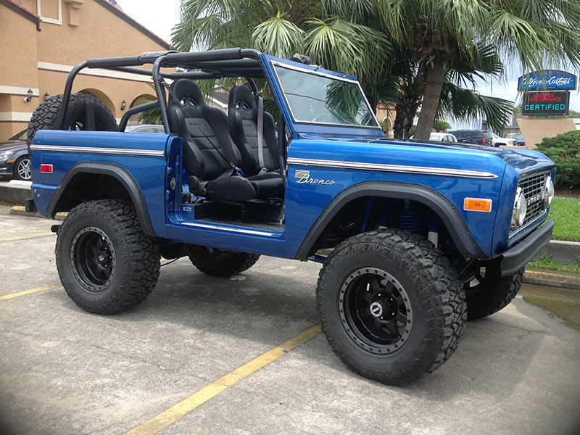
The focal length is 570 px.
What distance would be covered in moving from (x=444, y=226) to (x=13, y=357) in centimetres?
305

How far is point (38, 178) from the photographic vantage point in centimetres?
520

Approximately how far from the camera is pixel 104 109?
19.2 feet

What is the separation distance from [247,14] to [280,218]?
6910mm

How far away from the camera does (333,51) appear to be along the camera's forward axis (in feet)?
30.3

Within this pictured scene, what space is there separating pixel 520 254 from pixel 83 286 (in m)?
3.47

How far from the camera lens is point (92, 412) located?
124 inches

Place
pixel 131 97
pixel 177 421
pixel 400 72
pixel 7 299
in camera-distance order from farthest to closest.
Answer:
pixel 131 97
pixel 400 72
pixel 7 299
pixel 177 421

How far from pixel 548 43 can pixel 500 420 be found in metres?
7.49

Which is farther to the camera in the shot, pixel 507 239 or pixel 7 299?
pixel 7 299

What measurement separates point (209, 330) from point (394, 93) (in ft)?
23.9

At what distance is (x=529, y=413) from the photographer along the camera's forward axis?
3.35 m

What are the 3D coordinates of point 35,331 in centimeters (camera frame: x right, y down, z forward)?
(-194, 87, 438)

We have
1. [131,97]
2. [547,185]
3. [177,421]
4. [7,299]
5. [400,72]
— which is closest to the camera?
[177,421]

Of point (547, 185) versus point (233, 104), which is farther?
point (233, 104)

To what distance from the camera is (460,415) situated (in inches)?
130

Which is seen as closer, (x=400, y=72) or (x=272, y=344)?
(x=272, y=344)

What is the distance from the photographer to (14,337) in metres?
4.23

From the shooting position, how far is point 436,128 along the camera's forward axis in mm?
34094

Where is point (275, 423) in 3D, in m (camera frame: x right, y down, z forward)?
(-0.08, 1.12, 3.12)

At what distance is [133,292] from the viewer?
15.2ft

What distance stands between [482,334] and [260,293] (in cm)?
211

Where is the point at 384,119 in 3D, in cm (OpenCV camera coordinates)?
(403, -415, 2436)
